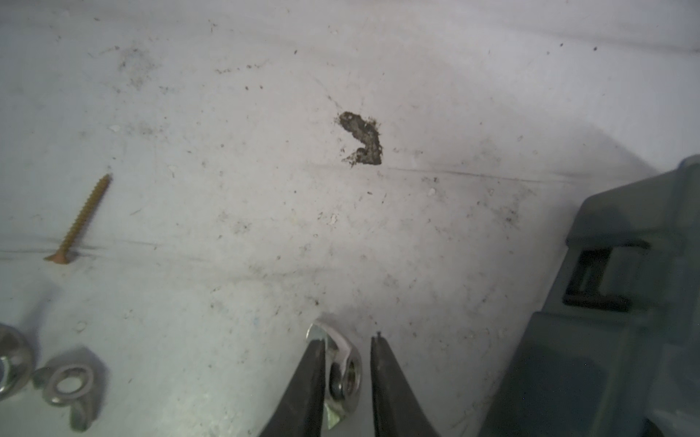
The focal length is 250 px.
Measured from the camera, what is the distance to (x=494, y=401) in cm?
10.9

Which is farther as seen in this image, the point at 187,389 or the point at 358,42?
the point at 358,42

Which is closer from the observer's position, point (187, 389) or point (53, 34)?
point (187, 389)

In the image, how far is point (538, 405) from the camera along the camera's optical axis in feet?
0.30

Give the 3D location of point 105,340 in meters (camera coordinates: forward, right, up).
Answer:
(0.101, -0.098, -0.050)

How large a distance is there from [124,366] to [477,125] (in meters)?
0.20

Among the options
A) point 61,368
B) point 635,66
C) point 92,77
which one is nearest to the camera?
point 61,368

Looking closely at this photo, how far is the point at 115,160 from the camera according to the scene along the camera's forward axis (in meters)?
0.12

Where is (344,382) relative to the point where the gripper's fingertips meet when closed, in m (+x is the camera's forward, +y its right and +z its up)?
(0.001, 0.001, -0.012)

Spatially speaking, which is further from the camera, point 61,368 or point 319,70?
point 319,70

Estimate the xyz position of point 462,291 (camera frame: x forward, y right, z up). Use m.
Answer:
(0.120, 0.057, -0.037)

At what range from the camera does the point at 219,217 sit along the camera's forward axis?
0.12 m

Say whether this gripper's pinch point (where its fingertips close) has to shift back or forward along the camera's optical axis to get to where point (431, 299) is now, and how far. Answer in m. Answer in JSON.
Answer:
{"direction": "forward", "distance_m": 0.023}

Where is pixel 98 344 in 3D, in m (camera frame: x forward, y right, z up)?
(0.100, -0.101, -0.051)

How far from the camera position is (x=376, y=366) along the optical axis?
8.2cm

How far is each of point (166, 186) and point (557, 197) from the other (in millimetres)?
202

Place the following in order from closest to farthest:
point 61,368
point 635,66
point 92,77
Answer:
point 61,368, point 92,77, point 635,66

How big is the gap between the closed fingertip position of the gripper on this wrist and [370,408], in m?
0.03

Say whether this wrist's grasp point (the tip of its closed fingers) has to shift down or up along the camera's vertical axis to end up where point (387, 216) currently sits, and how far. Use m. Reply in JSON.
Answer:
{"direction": "up", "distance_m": 0.048}

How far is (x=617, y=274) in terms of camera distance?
91 millimetres

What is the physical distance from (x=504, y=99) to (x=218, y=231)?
0.562ft

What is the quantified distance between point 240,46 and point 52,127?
96 mm

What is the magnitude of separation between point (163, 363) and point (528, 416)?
14.4 centimetres

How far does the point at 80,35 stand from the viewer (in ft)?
0.42

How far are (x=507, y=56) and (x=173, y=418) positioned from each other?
9.60 inches

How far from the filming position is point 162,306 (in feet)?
0.35

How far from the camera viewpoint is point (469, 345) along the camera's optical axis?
11.5 cm
